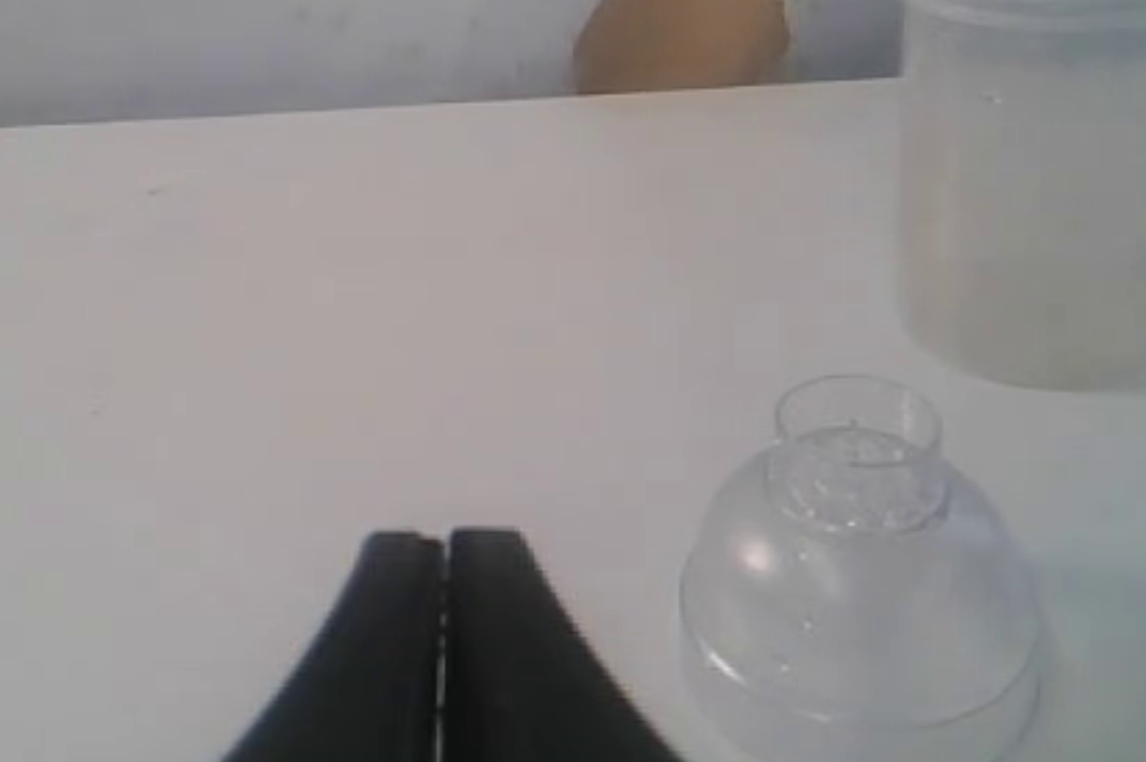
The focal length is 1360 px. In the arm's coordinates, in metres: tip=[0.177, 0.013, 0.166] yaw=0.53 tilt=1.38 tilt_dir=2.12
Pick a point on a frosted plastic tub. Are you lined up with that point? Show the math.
Frosted plastic tub: at (1061, 137)
Where the gripper would land if it went straight down: below the image
Offset right in the image ≈ 0.183 m
Offset up in the image ≈ 0.287 m
Image right, in the arm's axes = (cos(yaw), sin(yaw)) = (cos(0.53), sin(0.53)) = (0.863, 0.506)
Image up, in the arm's axes = (-sin(yaw), cos(yaw)) = (-0.506, 0.863)
Move = offset right × image right + offset up × image up = 0.183 × (0.863, 0.506) + 0.287 × (-0.506, 0.863) = (0.013, 0.340) m
New position = tip + move = (0.177, 0.013) + (0.013, 0.340) = (0.190, 0.353) m
Length of the move = √(0.013² + 0.340²) = 0.340 m
Lined up (within 0.02 m)? 0.340 ≥ 0.02, so no
